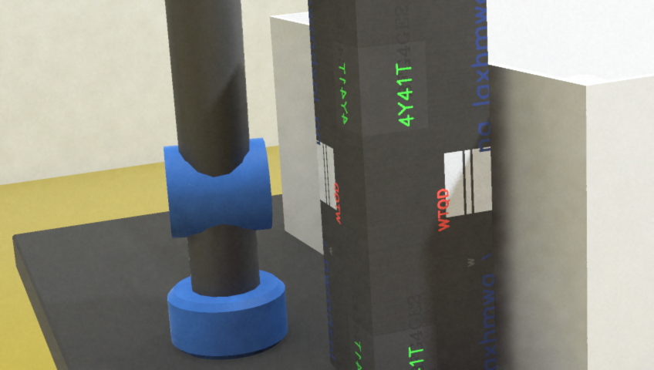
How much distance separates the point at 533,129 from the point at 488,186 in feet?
0.13

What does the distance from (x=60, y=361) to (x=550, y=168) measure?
1.107 feet

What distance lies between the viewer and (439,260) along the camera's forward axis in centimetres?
61.7

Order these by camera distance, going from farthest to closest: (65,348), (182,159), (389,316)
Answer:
(65,348) > (182,159) > (389,316)

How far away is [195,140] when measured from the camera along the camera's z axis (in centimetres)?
67.4

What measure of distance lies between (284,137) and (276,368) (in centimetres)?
27.4

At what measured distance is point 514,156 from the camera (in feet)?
2.04

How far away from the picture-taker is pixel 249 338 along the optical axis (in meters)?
0.70

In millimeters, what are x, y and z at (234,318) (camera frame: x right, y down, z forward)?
(-54, 77, 692)

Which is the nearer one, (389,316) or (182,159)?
(389,316)

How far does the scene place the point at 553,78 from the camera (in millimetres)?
577

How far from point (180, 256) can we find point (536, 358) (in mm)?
351

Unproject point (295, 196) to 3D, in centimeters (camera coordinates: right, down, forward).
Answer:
(-2.4, 0.9, 91.8)

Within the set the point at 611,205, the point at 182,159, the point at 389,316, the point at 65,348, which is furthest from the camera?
the point at 65,348

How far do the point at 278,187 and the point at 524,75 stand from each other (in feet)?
10.62

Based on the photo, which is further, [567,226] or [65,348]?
[65,348]

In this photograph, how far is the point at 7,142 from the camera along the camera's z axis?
4.06 meters

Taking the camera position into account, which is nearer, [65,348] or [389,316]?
[389,316]

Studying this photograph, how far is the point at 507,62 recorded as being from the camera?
99.9 cm

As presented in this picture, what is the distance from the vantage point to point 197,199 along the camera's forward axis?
0.68 meters

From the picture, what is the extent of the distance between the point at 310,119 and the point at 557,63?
0.870 ft

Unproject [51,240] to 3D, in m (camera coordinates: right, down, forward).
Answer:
(-0.222, 0.044, 0.964)

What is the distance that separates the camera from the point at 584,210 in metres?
0.57
